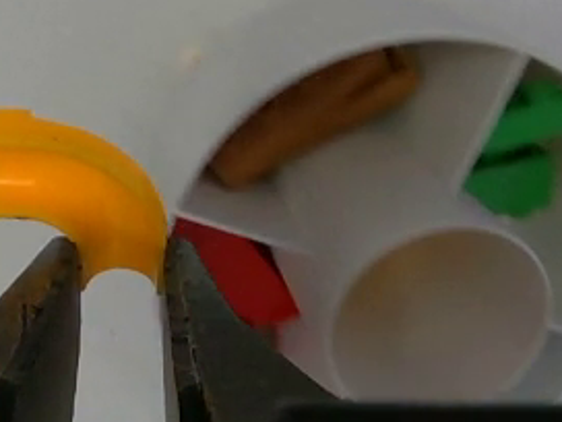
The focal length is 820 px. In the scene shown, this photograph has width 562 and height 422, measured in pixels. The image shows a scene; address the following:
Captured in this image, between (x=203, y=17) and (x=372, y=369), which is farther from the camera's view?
(x=203, y=17)

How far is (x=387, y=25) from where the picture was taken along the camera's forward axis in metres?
0.270

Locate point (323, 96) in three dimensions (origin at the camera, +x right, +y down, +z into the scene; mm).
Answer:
(12, -36, 254)

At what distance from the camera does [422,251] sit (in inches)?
11.50

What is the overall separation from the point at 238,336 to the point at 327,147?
175 millimetres

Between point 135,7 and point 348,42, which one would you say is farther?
point 135,7

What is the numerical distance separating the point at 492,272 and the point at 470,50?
6.5cm

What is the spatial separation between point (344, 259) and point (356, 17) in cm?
10.6

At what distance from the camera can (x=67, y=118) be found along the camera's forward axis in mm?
299

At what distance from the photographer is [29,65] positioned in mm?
287

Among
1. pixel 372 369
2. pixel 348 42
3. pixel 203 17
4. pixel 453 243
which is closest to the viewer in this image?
pixel 348 42

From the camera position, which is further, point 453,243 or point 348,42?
point 453,243

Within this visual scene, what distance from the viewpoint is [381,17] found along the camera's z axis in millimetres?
296

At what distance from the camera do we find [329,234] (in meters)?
0.234

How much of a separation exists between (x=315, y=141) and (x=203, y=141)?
5.0 centimetres

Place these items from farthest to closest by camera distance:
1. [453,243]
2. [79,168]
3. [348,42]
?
[453,243] → [348,42] → [79,168]

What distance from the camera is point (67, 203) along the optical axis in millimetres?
138

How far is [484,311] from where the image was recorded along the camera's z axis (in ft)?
0.841

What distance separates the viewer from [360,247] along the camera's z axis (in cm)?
22.2

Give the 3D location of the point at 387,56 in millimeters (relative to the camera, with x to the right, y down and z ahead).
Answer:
(33, -50, 266)

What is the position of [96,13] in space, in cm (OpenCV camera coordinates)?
(-6.7, -7.1, 28.5)

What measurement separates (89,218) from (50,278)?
0.026 metres

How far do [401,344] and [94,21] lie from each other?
15.3 cm
